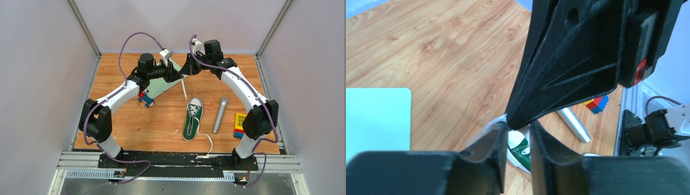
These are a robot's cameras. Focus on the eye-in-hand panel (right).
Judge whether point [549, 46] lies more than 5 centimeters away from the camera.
yes

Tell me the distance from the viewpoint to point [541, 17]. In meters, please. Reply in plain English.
The camera is separated from point [541, 17] by 0.100 meters.

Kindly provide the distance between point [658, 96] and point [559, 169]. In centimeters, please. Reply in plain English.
A straight line from point [658, 96] to point [559, 169] would be 83.5 centimeters long.

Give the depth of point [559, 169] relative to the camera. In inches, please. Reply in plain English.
Point [559, 169] sits 1.9 inches from the camera.

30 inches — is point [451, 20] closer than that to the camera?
yes

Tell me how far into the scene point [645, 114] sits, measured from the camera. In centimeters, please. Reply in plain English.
Along the camera's viewing axis, point [645, 114] is 62.4 centimeters out.

